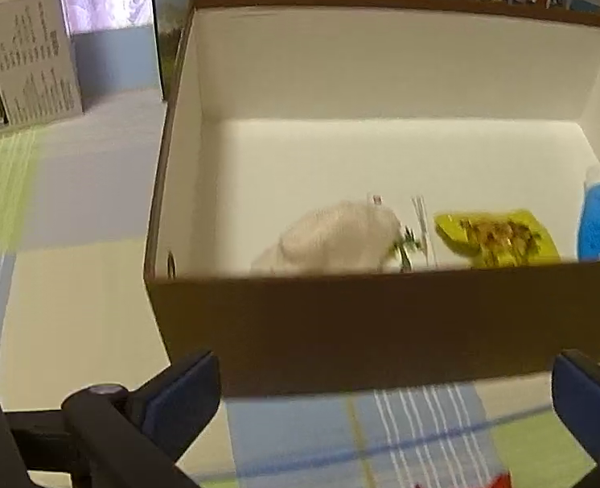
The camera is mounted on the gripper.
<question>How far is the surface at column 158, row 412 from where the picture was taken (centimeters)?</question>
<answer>11.1 centimeters</answer>
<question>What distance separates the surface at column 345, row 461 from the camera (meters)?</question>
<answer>0.315 meters</answer>
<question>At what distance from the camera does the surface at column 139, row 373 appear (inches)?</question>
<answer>13.6 inches</answer>
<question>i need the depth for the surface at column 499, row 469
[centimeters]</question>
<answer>30.9 centimeters</answer>
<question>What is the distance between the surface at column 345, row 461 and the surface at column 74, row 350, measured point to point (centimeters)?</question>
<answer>17.6 centimeters</answer>
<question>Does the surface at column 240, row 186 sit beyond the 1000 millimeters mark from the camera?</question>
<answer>No</answer>
